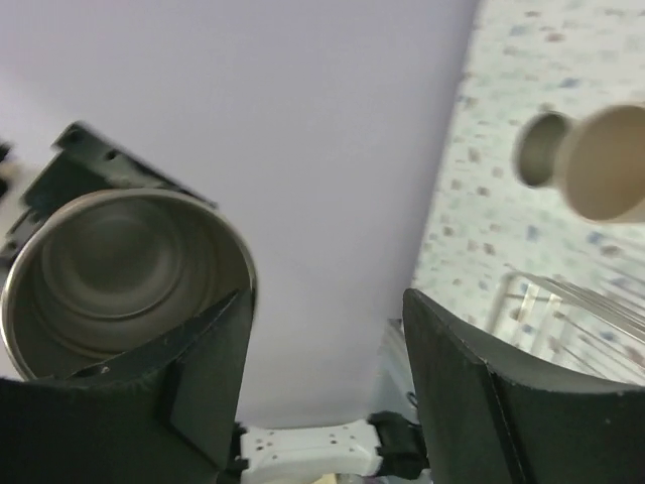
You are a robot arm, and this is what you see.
Query: If we only count the gripper's forward direction, how far is the tan cup at (x=599, y=168) from the fingertips?
Result: Approx. 7.0in.
Query: In this picture, the tan cup at (x=599, y=168) is left of the gripper or right?
Result: Right, I think.
